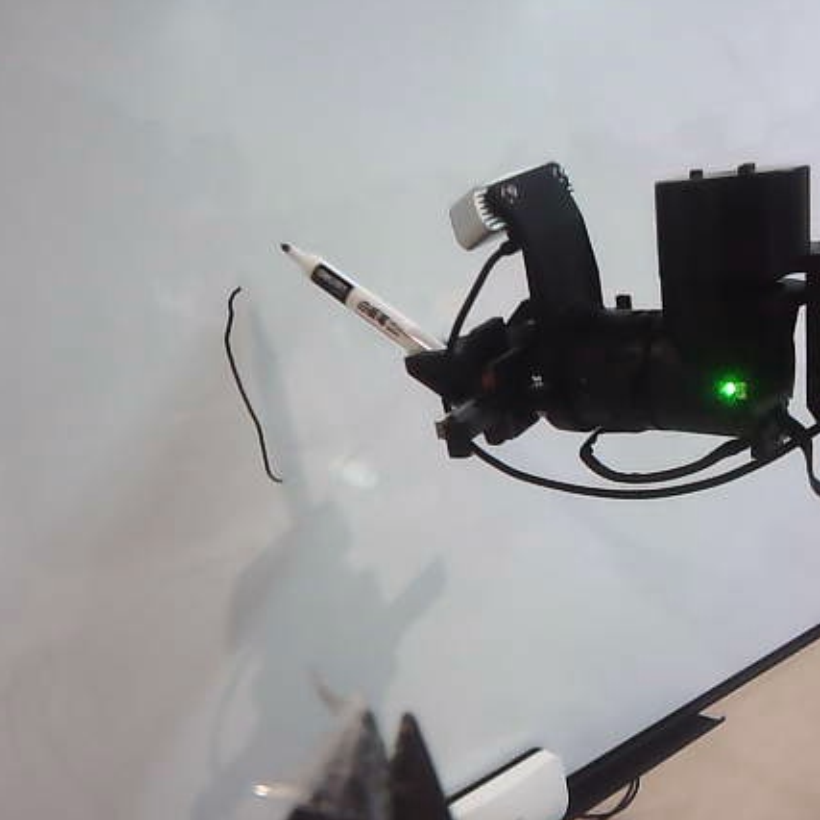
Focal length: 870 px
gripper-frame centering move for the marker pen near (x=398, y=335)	Left by 3.4 centimeters / down by 13.1 centimeters.
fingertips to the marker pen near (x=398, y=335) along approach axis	38.7 centimeters.
